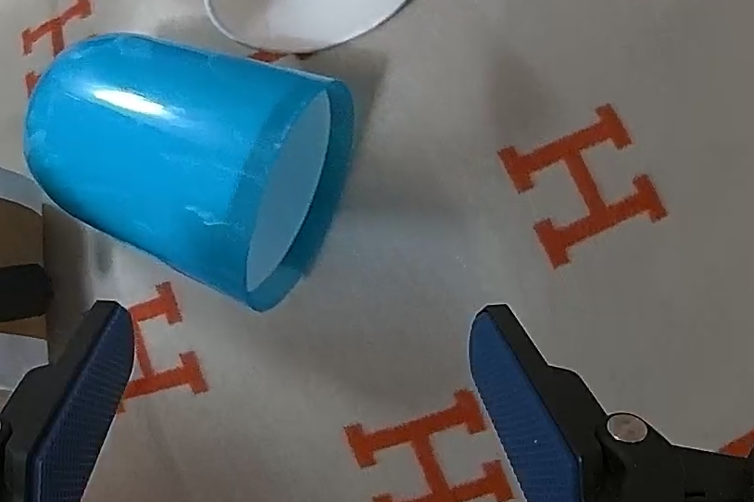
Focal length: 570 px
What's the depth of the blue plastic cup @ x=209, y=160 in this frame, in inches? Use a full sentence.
In this image, the depth of the blue plastic cup @ x=209, y=160 is roughly 6.0 in.
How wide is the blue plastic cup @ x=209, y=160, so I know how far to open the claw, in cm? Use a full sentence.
Width-wise, the blue plastic cup @ x=209, y=160 comes in at 6.5 cm.
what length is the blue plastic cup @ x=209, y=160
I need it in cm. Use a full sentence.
The length of the blue plastic cup @ x=209, y=160 is about 11.6 cm.
